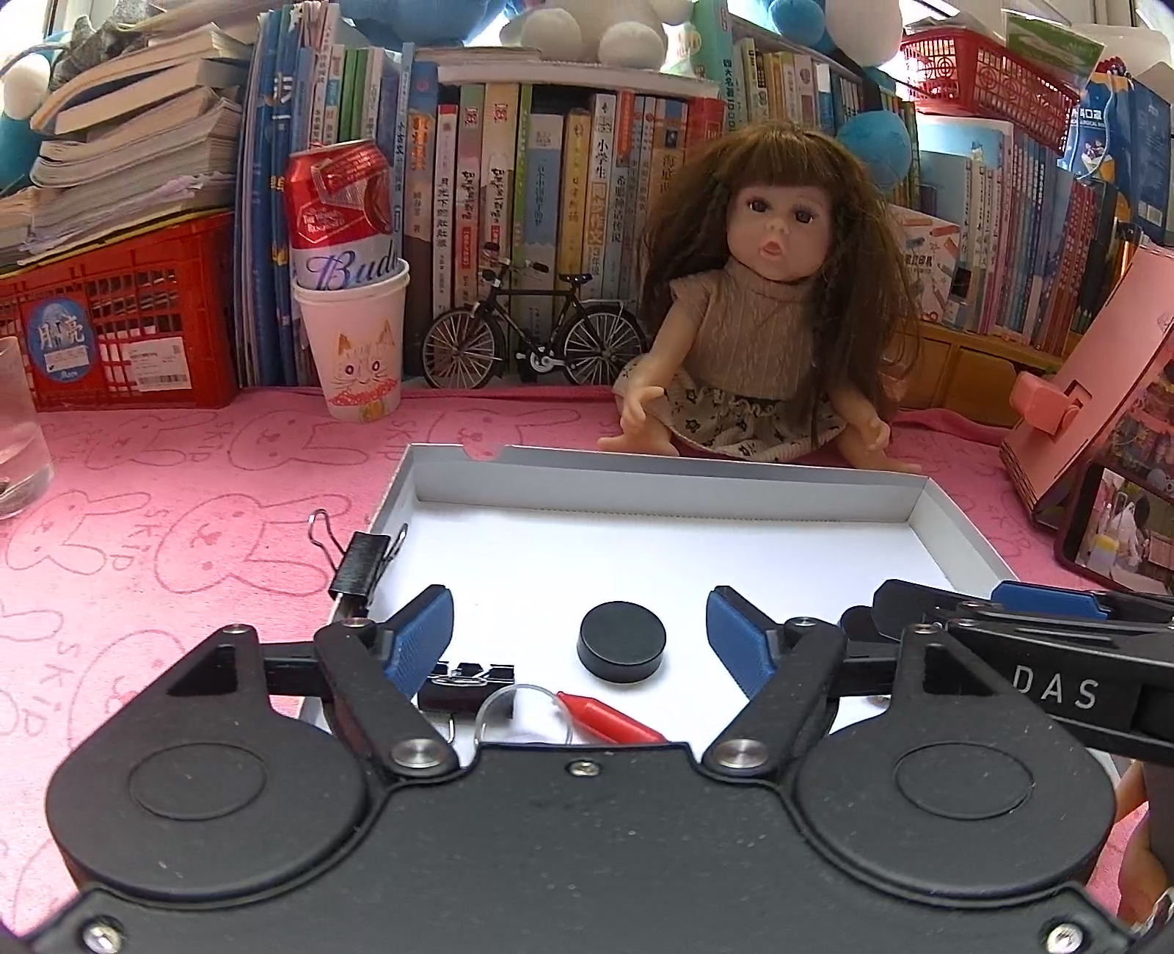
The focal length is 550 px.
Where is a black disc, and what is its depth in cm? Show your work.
Position in the image: (622, 641)
Endpoints: (579, 632), (663, 653)
Span in the image = √((663 - 579)² + (653 - 632)²) = 87 px
Real span ≈ 3.2 cm
Depth = focal length · real span / span in the image = 550 · 3.2 / 87 = 20.2 cm
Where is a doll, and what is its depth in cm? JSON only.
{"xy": [756, 309], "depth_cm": 32.6}
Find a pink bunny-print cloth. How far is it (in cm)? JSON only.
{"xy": [184, 529], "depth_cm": 23.3}
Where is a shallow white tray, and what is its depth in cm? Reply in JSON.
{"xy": [962, 540], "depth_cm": 24.9}
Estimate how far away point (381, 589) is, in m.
0.214
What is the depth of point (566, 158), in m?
0.371
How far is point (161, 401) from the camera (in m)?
0.345
